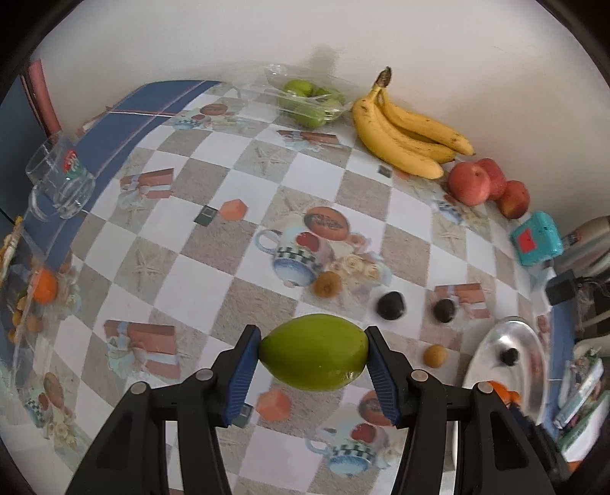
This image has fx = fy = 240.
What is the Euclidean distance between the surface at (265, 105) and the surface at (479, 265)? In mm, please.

436

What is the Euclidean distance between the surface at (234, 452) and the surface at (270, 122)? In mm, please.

431

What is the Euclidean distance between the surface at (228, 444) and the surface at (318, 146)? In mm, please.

371

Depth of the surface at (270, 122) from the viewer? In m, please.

0.316

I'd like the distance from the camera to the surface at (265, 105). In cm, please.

33.7

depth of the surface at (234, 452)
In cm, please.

15.5

